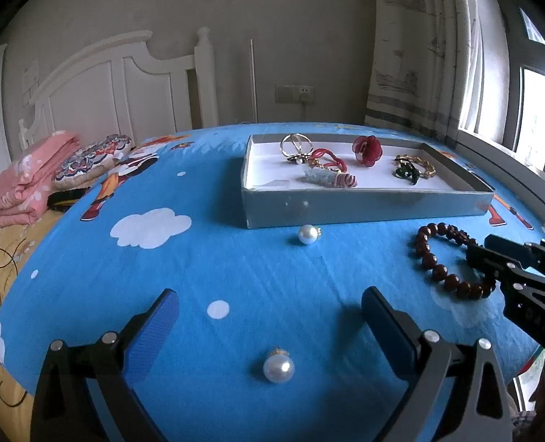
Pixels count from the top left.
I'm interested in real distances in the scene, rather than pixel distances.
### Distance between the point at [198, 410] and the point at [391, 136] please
About 58.9 centimeters

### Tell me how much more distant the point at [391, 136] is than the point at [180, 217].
About 26.9 centimeters

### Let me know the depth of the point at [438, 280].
About 11.8 centimeters

